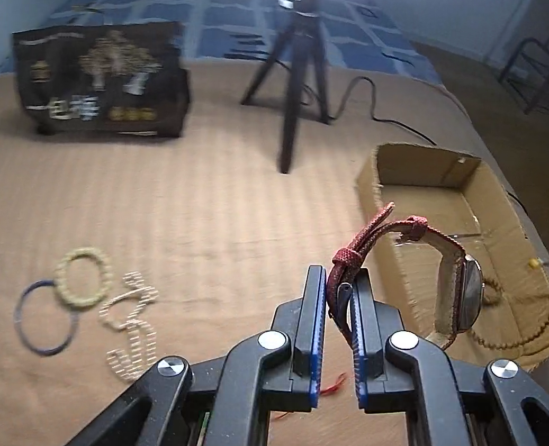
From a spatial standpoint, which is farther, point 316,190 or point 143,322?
point 316,190

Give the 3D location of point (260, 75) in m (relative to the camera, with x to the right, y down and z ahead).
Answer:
(-0.023, -0.187, 0.390)

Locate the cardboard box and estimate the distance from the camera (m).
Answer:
(446, 178), 0.374 m

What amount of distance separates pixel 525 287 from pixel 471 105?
4.286ft

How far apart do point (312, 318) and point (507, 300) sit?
0.330 metres

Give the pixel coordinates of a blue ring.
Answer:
(46,316)

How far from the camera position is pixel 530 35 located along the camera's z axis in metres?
1.396

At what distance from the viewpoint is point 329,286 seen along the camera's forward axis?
0.374 ft

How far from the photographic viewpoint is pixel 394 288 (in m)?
0.263

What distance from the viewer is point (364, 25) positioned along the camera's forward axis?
29.11 inches

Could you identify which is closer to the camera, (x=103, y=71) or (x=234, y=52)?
(x=103, y=71)

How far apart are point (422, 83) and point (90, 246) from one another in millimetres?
629

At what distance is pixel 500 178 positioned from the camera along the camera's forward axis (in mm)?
448

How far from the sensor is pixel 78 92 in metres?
0.312

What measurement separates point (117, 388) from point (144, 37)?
0.322 meters

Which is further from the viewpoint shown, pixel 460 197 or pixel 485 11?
pixel 485 11

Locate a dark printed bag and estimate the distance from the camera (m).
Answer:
(104,83), 0.309 m

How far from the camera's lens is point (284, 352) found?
7.9 centimetres

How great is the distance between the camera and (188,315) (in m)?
0.268

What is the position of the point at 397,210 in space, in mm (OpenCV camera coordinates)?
(139, -14, 353)

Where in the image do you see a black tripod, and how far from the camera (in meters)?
(297, 72), 0.318 meters

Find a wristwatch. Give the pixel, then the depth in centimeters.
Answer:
[461, 300], 10.0 centimeters

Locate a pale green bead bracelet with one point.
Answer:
(83,279)
